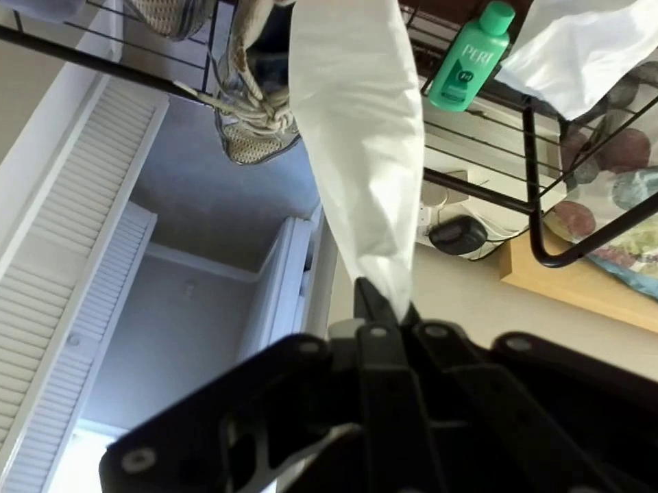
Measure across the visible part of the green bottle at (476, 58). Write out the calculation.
Real size ≈ 4.2 cm
Endpoints: (452, 42), (493, 69)
Size in pixels = √((493 - 452)² + (69 - 42)²) = 49 px
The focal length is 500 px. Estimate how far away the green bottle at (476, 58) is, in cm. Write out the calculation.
Distance from the camera = focal length · real size / size in pixels = 500 · 4.2 / 49 = 42.9 cm
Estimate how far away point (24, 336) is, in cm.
150.4
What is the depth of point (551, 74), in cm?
43.7
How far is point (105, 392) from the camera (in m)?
2.643
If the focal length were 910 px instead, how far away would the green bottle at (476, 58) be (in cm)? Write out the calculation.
Distance from the camera = focal length · real size / size in pixels = 910 · 4.2 / 49 = 78.0 cm
